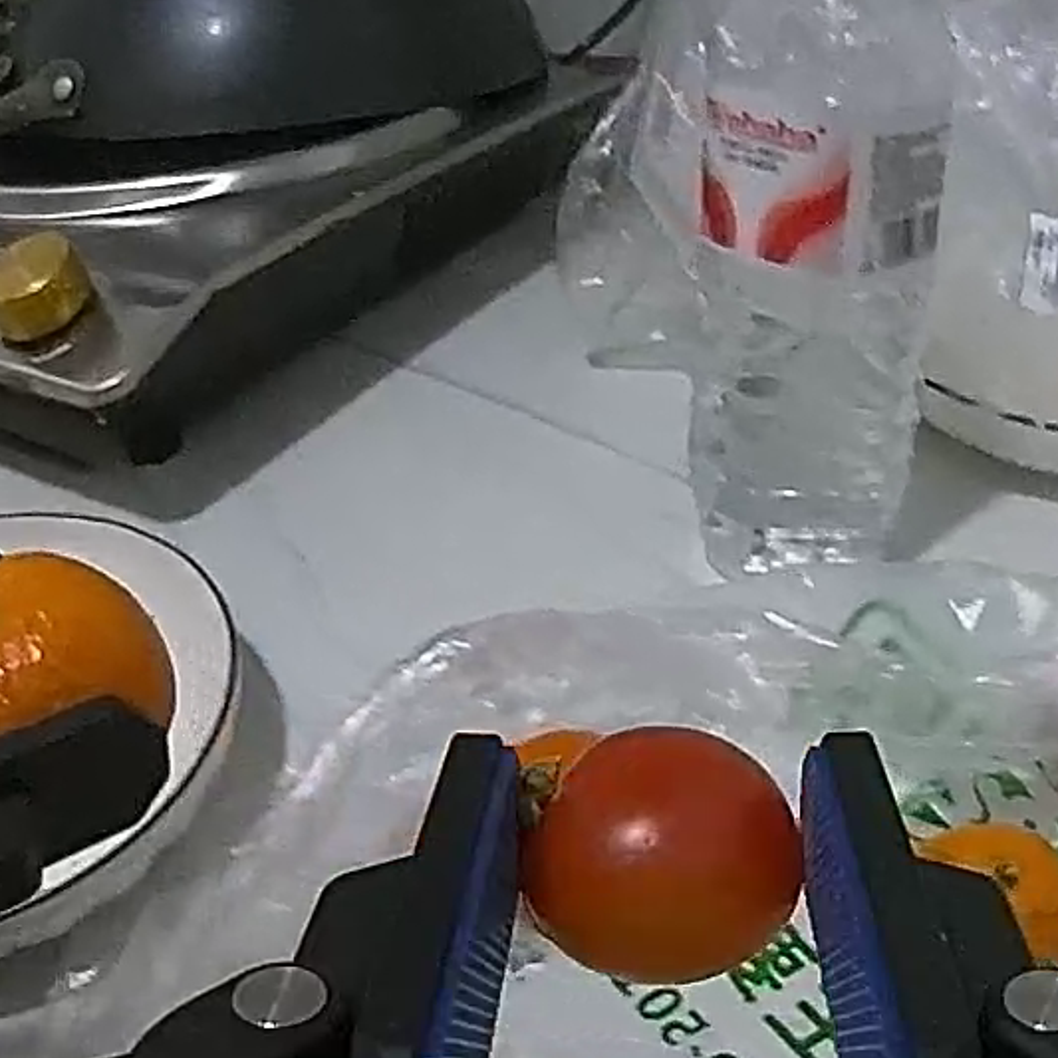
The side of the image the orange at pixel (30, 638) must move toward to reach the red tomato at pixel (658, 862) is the right.
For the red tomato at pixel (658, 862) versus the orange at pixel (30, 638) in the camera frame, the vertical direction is down.
